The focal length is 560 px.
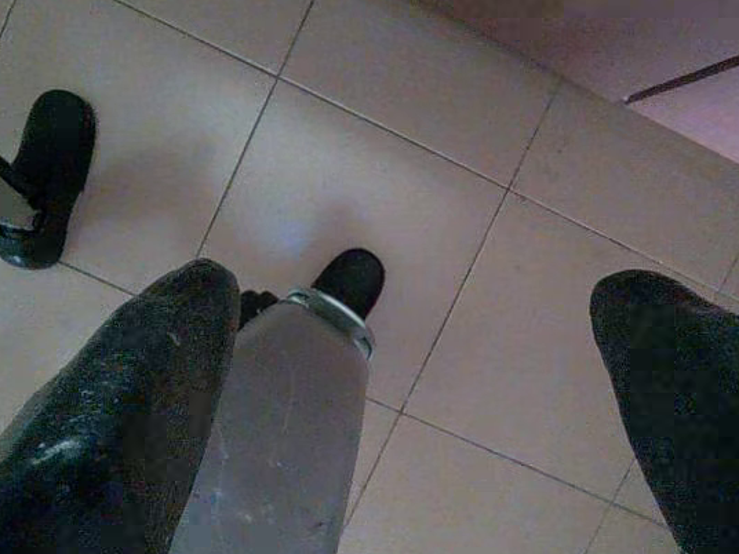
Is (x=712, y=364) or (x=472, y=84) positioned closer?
(x=712, y=364)

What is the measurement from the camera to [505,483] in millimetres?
704

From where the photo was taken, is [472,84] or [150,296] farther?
[472,84]

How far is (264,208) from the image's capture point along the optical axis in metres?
0.628

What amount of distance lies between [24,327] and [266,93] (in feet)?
1.263

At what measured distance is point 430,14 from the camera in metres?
0.605

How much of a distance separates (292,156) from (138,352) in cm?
57.8

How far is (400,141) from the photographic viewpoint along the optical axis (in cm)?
62.7

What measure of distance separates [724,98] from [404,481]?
53.7 centimetres

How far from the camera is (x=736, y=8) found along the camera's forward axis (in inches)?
14.19

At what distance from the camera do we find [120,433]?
0.192ft

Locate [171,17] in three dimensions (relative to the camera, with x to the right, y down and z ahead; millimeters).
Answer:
(-218, -286, 590)

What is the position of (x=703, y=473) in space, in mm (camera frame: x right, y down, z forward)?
(42, 25, 70)

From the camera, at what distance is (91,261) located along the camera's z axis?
0.621 meters

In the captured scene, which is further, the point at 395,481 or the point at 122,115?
the point at 395,481

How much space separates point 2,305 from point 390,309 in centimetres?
44.4

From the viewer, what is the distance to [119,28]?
23.16 inches

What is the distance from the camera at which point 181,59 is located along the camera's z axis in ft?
1.960

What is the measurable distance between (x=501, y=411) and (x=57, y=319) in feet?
1.760

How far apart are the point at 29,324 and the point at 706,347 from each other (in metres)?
0.705

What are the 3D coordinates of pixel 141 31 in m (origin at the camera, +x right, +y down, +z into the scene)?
(-0.251, -0.270, 0.590)
